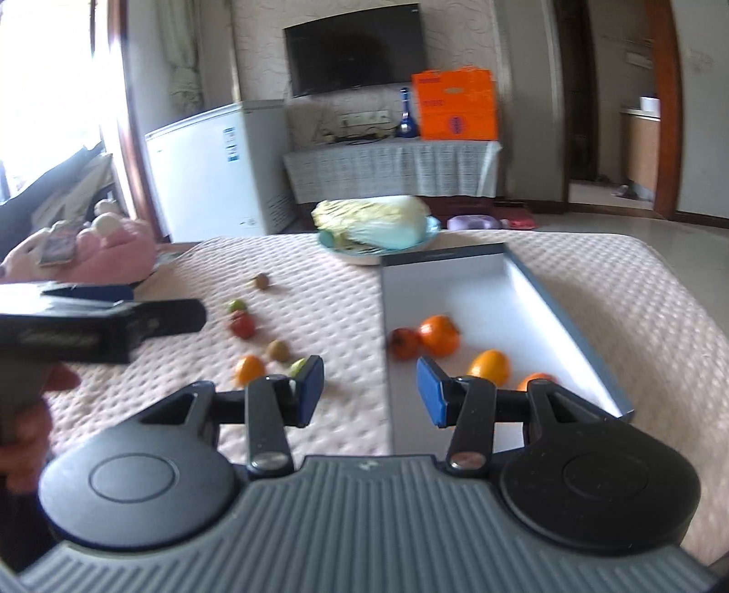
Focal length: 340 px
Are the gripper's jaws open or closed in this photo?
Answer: They are open.
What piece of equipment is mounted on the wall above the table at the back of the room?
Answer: A flat black screen is mounted on the wall above the back table.
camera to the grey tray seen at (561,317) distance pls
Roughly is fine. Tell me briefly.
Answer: 28 cm, roughly.
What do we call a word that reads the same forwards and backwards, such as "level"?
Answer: A word that reads the same in both directions is called a palindrome.
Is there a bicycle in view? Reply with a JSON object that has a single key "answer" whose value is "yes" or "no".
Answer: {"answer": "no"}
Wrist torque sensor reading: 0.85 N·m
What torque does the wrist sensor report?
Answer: The wrist sensor reports a torque of 0.85 N·m.
